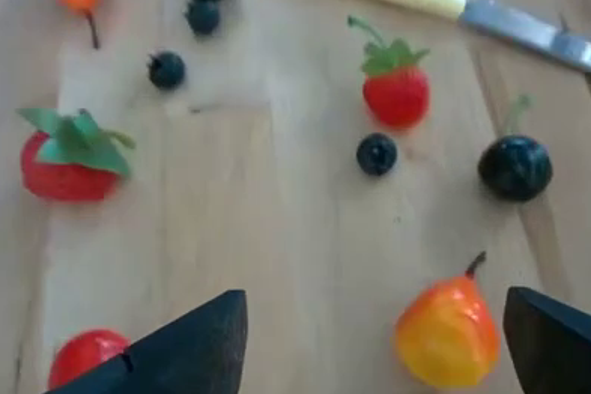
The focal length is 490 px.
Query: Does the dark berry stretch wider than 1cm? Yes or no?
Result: yes
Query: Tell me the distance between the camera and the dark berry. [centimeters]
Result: 16.6cm
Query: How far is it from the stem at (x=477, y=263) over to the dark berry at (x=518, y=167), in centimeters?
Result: 3.6cm
